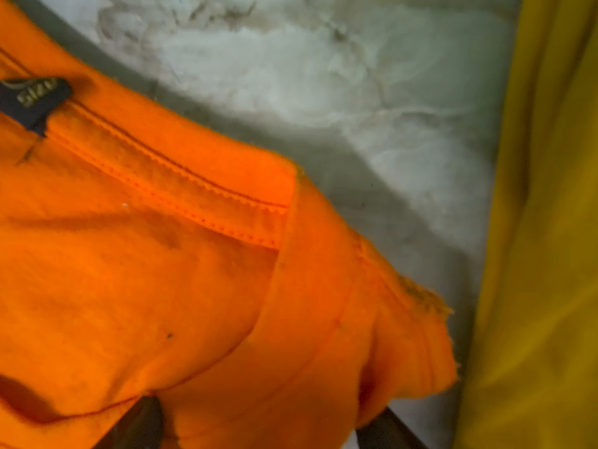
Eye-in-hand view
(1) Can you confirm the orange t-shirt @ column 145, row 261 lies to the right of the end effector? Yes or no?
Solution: no
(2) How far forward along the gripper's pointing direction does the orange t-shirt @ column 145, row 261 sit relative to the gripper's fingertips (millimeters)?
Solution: 14
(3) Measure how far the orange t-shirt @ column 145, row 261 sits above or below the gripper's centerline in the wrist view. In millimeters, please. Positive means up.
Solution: +45
